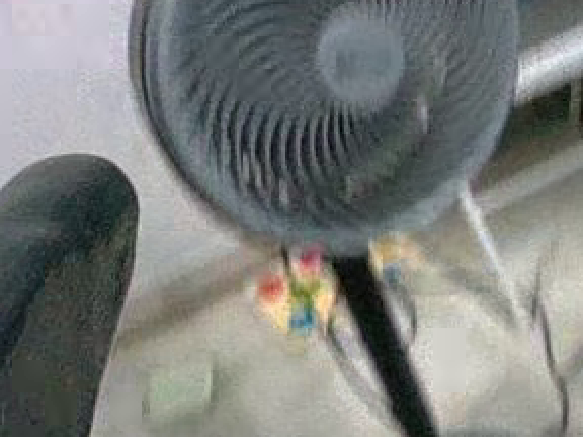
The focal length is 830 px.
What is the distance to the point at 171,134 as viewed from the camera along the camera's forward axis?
0.489 metres

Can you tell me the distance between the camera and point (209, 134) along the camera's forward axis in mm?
498

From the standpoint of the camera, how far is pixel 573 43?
0.996m

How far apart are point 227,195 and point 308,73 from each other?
0.090m

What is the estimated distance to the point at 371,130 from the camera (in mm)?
541

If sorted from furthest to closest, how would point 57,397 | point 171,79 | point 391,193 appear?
point 391,193 > point 171,79 > point 57,397

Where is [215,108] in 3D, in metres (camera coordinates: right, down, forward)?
(-0.045, -0.066, 0.497)

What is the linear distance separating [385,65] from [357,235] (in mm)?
115

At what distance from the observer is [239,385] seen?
126.9 centimetres

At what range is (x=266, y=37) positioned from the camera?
1.630 feet

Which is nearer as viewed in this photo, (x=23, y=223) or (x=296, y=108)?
(x=23, y=223)

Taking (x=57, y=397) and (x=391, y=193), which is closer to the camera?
(x=57, y=397)

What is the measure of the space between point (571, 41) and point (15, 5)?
76.9 centimetres

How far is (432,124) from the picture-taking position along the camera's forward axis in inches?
22.06

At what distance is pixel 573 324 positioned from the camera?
1.133 meters

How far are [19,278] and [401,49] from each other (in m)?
0.475

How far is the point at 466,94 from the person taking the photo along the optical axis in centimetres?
56.0

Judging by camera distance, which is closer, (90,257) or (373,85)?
(90,257)

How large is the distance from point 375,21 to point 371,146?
84mm

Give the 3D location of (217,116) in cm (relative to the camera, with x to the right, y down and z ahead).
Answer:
(-4.4, -6.2, 49.9)

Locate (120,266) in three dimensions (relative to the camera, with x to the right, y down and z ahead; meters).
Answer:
(-0.020, 0.006, 0.100)

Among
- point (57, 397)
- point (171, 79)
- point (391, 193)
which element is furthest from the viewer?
point (391, 193)

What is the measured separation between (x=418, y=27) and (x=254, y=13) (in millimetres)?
114
